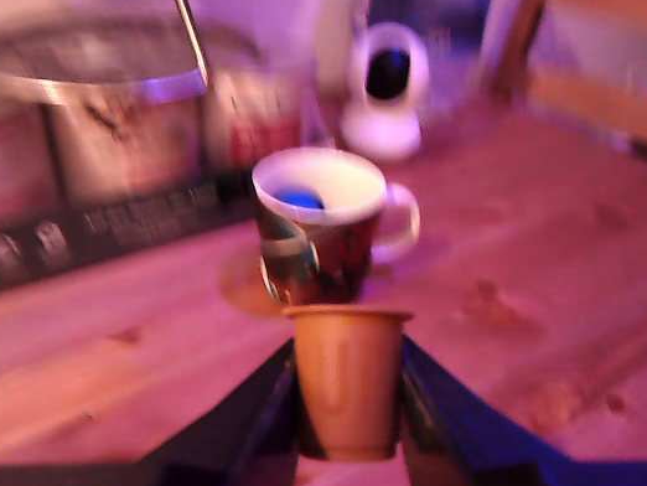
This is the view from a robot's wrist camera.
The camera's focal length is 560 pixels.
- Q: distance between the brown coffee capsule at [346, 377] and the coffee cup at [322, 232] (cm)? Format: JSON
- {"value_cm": 21.0}
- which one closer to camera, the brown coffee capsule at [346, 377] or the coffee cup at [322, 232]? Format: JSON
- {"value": "brown coffee capsule"}
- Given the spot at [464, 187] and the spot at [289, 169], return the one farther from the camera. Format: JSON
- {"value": "spot at [464, 187]"}
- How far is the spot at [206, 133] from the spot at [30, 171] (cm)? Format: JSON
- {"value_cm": 11.1}
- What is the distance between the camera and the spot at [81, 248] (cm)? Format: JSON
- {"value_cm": 36.0}
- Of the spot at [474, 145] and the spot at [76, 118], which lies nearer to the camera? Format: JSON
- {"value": "spot at [76, 118]"}
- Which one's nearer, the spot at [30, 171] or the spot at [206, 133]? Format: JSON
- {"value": "spot at [30, 171]"}
